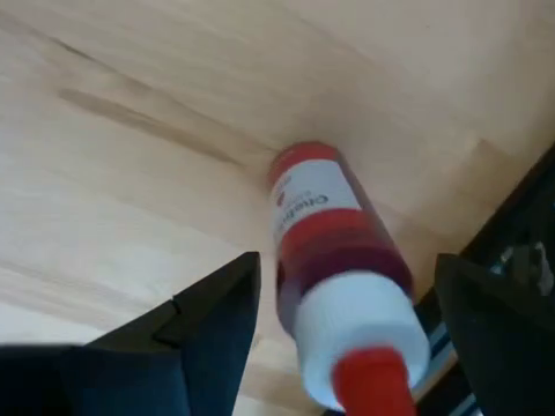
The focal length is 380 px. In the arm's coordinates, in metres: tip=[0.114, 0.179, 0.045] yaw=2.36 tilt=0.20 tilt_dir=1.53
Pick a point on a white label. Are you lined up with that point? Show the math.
White label: pixel (312, 190)
Going straight down, the gripper lands at: (353, 270)
Gap right in the picture ~ -0.010 m
Gap up in the picture ~ 0.018 m
Picture right, in the arm's axes = (cos(yaw), sin(yaw)) = (cos(2.36), sin(2.36)) = (-0.710, 0.704)
Picture up, in the arm's axes = (-sin(yaw), cos(yaw)) = (-0.704, -0.710)
Move = gap right * picture right + gap up * picture up = -0.010 * (-0.710, 0.704) + 0.018 * (-0.704, -0.710) = (-0.006, -0.020) m
New position = tip + move = (0.114, 0.179) + (-0.006, -0.020) = (0.108, 0.159) m
Distance to move = sqrt((-0.006)**2 + (-0.020)**2) = 0.021 m
Lined up (within 0.02 m)? 0.021 >= 0.02, so no
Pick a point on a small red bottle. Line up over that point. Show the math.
Small red bottle: pixel (346, 311)
Going straight down, the gripper lands at: (353, 270)
Gap right in the picture ~ -0.009 m
Gap up in the picture ~ 0.015 m (measured in the arm's xy plane; from this camera angle, the point appears below the landing spot)
Picture right, in the arm's axes = (cos(yaw), sin(yaw)) = (cos(2.36), sin(2.36)) = (-0.710, 0.704)
Picture up, in the arm's axes = (-sin(yaw), cos(yaw)) = (-0.704, -0.710)
Move = gap right * picture right + gap up * picture up = -0.009 * (-0.710, 0.704) + 0.015 * (-0.704, -0.710) = (-0.004, -0.017) m
New position = tip + move = (0.114, 0.179) + (-0.004, -0.017) = (0.110, 0.162) m
Distance to move = sqrt((-0.004)**2 + (-0.017)**2) = 0.017 m
Lined up to begin with (within 0.02 m)? 0.017 < 0.02, so yes
